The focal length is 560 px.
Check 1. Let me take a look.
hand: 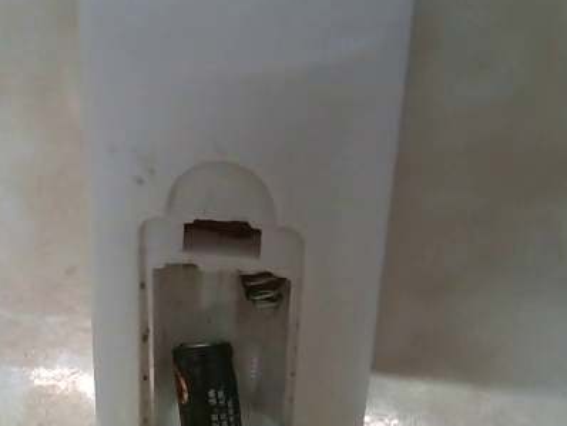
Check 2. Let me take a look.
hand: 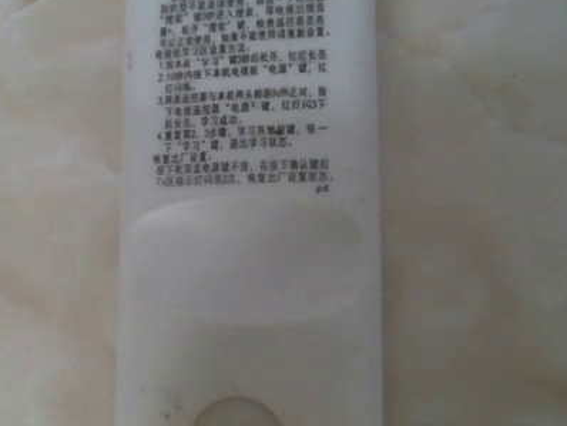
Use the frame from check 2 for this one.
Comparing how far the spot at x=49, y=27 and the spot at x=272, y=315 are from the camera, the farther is the spot at x=49, y=27.
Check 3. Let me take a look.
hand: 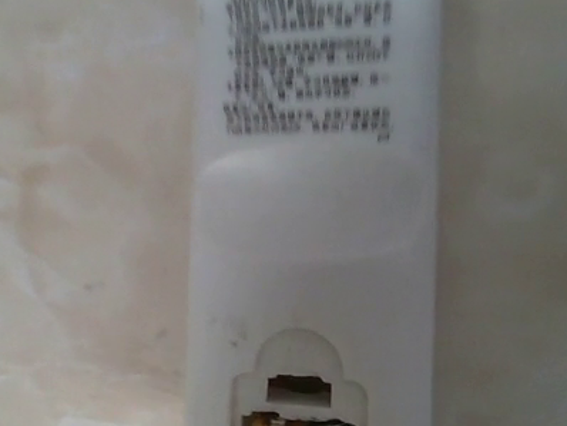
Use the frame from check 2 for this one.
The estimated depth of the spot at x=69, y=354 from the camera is eleven centimetres.
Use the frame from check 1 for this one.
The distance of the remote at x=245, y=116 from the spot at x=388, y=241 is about four centimetres.
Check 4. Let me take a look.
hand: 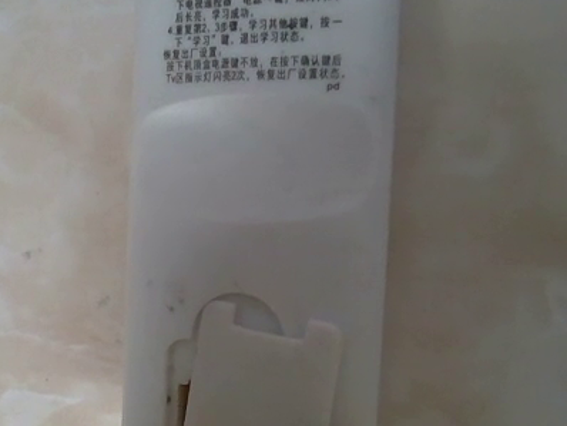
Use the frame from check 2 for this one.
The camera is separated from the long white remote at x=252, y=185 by eleven centimetres.
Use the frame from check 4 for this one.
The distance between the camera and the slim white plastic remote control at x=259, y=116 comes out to ten centimetres.
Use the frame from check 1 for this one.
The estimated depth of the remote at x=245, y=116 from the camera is eight centimetres.
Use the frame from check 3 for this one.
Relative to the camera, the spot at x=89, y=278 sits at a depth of thirteen centimetres.
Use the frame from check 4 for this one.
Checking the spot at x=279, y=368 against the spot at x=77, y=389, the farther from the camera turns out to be the spot at x=77, y=389.
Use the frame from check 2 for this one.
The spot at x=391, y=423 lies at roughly eleven centimetres from the camera.
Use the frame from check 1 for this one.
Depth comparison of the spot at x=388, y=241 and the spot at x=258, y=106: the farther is the spot at x=388, y=241.
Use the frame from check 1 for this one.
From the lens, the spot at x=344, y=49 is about eight centimetres away.
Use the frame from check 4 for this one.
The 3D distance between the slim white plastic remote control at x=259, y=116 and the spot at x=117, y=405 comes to seven centimetres.
